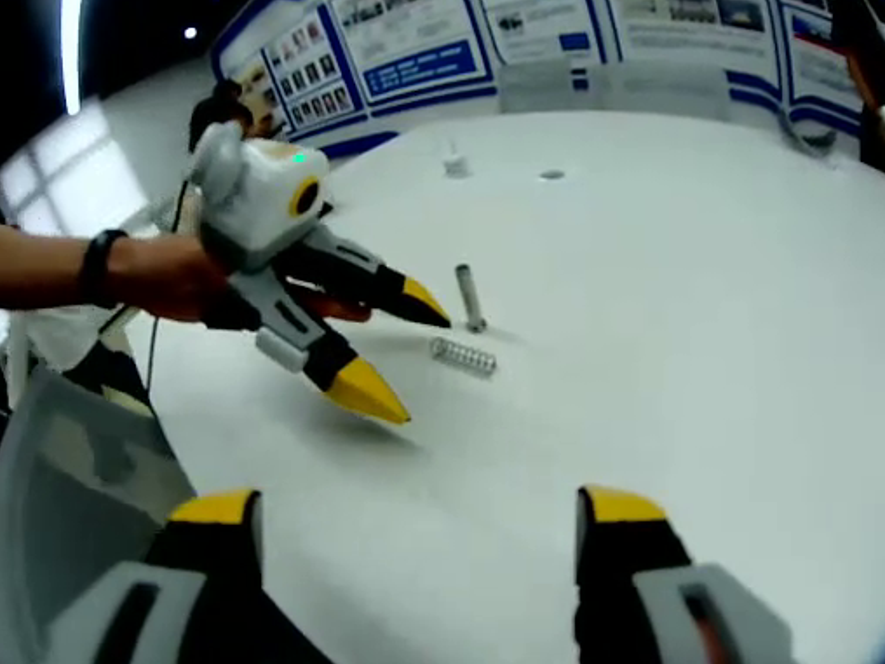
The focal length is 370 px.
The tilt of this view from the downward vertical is 50 degrees.
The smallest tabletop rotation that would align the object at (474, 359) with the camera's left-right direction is 33 degrees.
